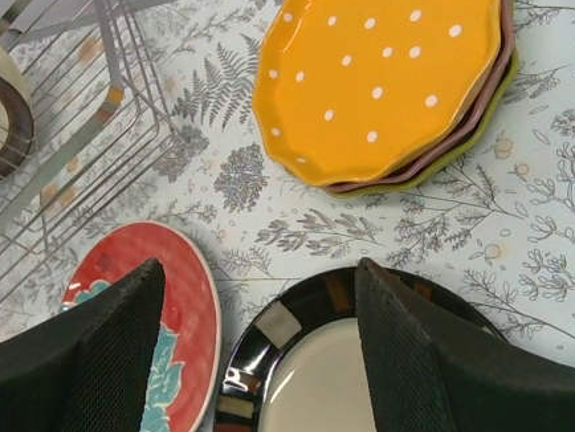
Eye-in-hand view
- distance camera to pixel [285, 211]: 42.2 centimetres
- depth to pixel [374, 48]: 35.7 centimetres
- pixel [236, 121] or the glossy plate at [315, 408] nearer camera: the glossy plate at [315, 408]
- dist pixel [240, 111] to the glossy plate at [315, 408]: 26.4 centimetres
- 3D distance between pixel [86, 190] and pixel [268, 74]: 28.6 centimetres
